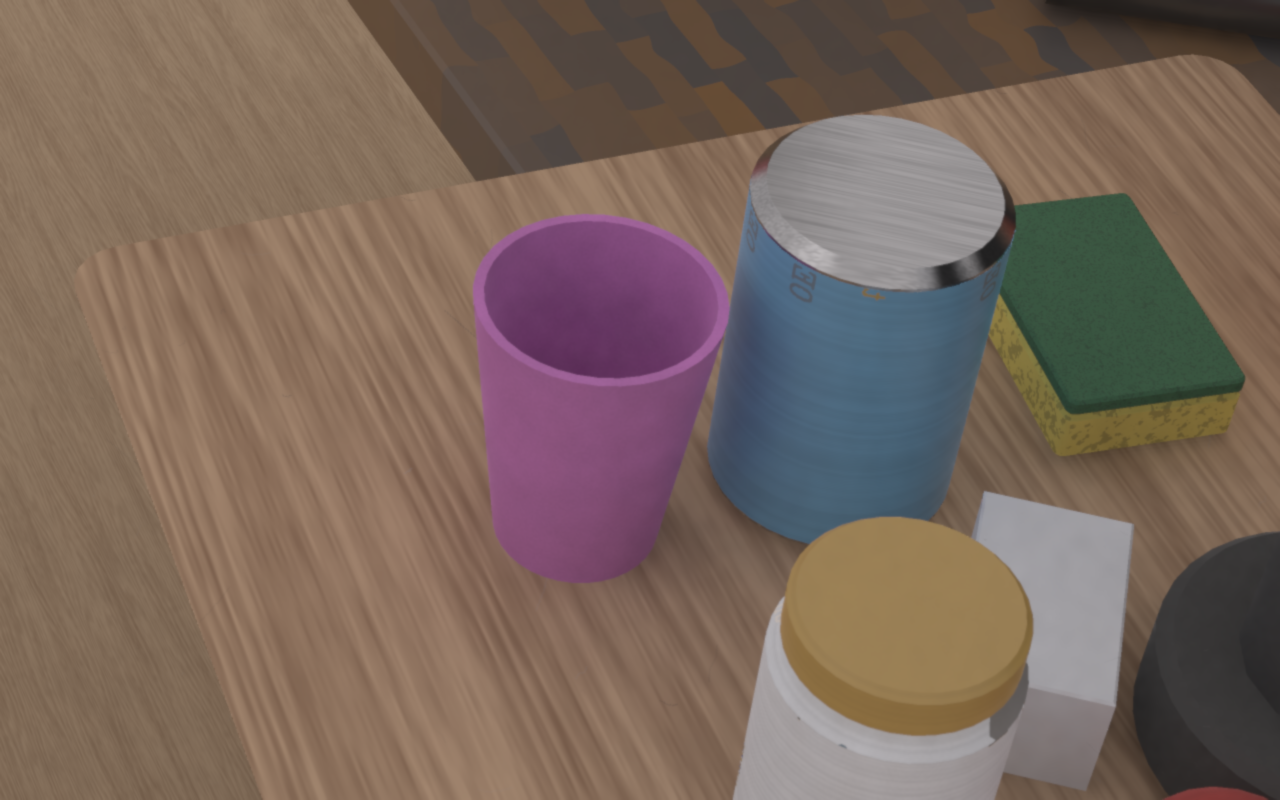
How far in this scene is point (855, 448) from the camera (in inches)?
28.43

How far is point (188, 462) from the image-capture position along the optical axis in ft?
2.48

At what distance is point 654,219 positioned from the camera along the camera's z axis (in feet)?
2.81

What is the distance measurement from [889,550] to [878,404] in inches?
4.28

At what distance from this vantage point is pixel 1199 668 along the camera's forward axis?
69.0cm

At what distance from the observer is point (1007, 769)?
0.70 meters

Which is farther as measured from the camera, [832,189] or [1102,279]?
[1102,279]

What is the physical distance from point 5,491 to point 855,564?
57.08 inches

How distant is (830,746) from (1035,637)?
11.7 centimetres

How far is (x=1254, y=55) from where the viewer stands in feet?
3.16

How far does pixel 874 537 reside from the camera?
0.61 m

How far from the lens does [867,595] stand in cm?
59.7

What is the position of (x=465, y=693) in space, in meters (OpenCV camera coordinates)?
(-0.048, 0.080, 0.704)

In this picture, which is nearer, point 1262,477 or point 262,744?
point 262,744

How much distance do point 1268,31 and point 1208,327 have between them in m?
0.20

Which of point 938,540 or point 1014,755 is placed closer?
point 938,540

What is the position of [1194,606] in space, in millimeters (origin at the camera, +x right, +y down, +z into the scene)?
(152, 57, 706)
